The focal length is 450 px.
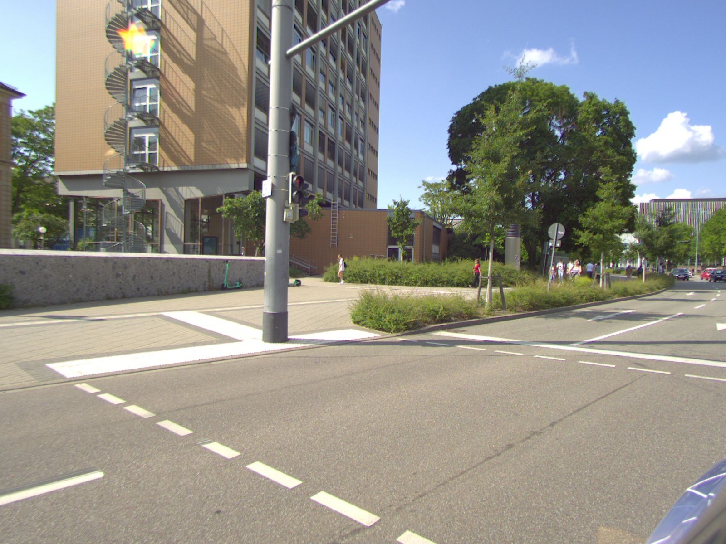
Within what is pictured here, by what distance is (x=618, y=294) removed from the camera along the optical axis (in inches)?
890

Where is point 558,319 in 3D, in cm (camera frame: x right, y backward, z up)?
(555, -1315, -131)

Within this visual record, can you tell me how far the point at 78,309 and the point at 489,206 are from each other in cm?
1165

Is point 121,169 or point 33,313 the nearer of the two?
point 33,313

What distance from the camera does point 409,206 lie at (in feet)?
93.9

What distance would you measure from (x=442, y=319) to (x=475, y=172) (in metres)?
6.38

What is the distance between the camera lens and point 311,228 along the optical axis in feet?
115

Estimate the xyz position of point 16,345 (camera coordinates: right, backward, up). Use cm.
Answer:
(-578, -724, -118)

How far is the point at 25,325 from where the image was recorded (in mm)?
8687

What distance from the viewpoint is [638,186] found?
41304 mm

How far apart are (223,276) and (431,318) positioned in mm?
9747

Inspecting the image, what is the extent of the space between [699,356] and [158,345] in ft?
30.2

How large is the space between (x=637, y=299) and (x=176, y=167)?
30267mm

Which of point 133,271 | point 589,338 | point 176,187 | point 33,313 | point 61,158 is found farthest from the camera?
point 61,158

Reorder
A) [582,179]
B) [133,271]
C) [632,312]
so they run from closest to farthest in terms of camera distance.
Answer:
[133,271] → [632,312] → [582,179]

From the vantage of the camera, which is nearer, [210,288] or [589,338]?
[589,338]

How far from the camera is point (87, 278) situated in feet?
41.2

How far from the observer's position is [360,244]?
34.5 metres

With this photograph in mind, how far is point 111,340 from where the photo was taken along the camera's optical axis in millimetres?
7941

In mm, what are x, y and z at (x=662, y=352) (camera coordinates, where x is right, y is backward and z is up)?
(5291, -8284, -1362)

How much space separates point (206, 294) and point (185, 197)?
20.4 metres

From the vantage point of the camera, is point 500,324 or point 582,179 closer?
point 500,324

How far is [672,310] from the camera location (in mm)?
16186
